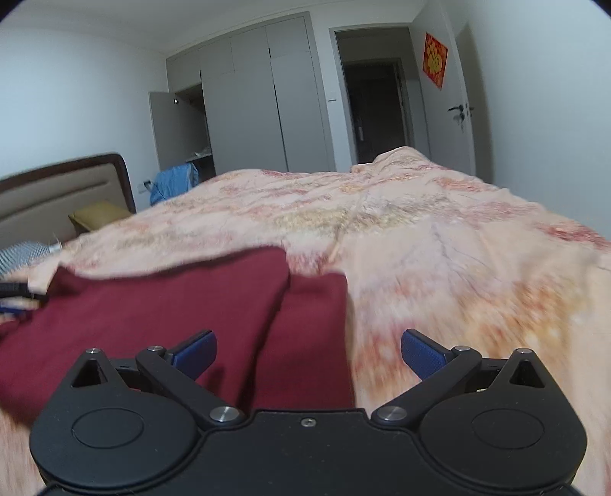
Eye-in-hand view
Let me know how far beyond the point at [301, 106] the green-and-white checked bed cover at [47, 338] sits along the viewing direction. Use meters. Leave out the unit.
No green-and-white checked bed cover visible.
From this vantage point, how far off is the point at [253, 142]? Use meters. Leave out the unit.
2.77
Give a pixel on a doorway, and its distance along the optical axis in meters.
[377, 111], 3.79 meters
